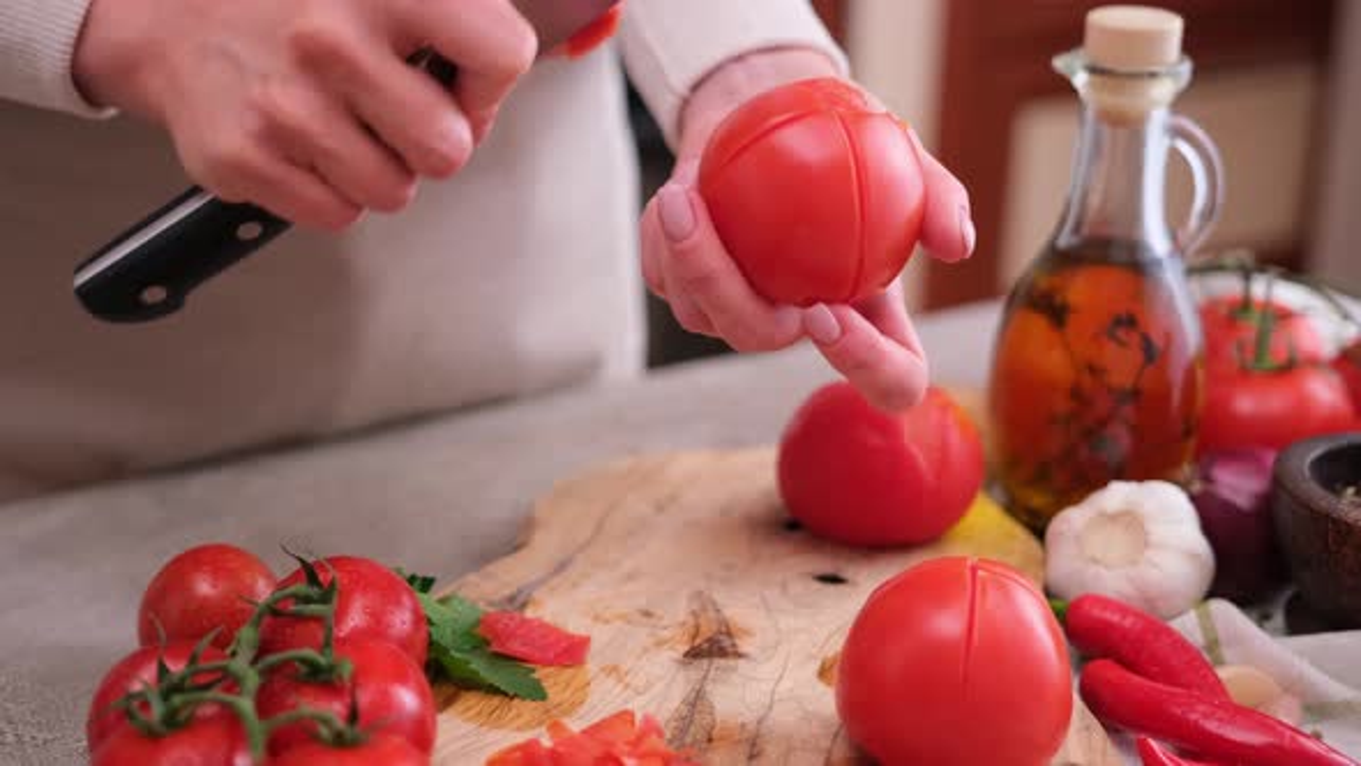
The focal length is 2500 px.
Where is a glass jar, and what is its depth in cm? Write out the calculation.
Pixel: (1108, 305)
Endpoints: (1043, 527), (1149, 70)
Span in the image = √((1149 - 1043)² + (527 - 70)²) = 469 px
True span ≈ 17.0 cm
Depth = focal length × true span / span in the image = 2500 × 17.0 / 469 = 90.6 cm
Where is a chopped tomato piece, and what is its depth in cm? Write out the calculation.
Pixel: (531, 640)
Endpoints: (478, 624), (587, 651)
Span in the image = √((587 - 478)² + (651 - 624)²) = 112 px
True span ≈ 3.7 cm
Depth = focal length × true span / span in the image = 2500 × 3.7 / 112 = 82.6 cm
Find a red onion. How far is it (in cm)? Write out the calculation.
Pixel: (1239, 522)
Endpoints: (1228, 451), (1251, 603)
Span in the image = √((1251 - 1228)² + (603 - 451)²) = 154 px
True span ≈ 5.4 cm
Depth = focal length × true span / span in the image = 2500 × 5.4 / 154 = 87.7 cm
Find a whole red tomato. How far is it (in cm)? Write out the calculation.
Pixel: (815, 192)
Endpoints: (743, 104), (884, 284)
Span in the image = √((884 - 743)² + (284 - 104)²) = 229 px
True span ≈ 7.0 cm
Depth = focal length × true span / span in the image = 2500 × 7.0 / 229 = 76.4 cm
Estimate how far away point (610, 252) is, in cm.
110.7
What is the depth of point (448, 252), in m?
1.037
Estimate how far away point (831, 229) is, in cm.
76.6
